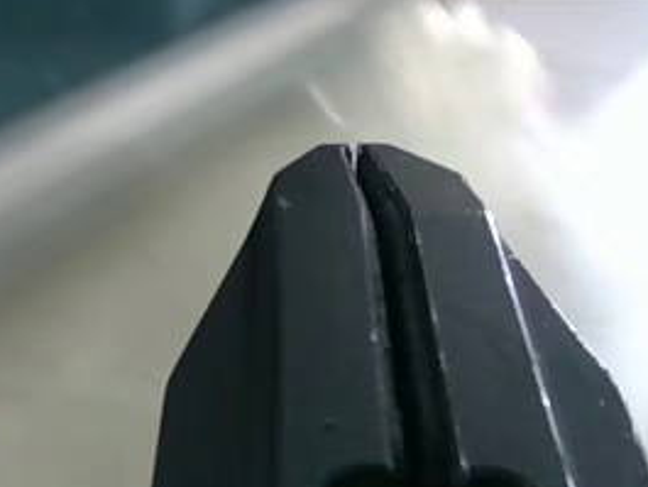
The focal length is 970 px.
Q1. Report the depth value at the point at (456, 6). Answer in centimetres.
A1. The camera is separated from the point at (456, 6) by 39 centimetres.

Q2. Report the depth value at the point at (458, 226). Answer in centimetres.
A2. The camera is separated from the point at (458, 226) by 8 centimetres.

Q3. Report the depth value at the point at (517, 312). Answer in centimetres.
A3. The camera is separated from the point at (517, 312) by 7 centimetres.

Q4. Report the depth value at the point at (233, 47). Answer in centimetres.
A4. The camera is separated from the point at (233, 47) by 31 centimetres.

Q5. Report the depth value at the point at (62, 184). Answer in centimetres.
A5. The camera is separated from the point at (62, 184) by 23 centimetres.

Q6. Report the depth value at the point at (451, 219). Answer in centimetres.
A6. The camera is separated from the point at (451, 219) by 8 centimetres.

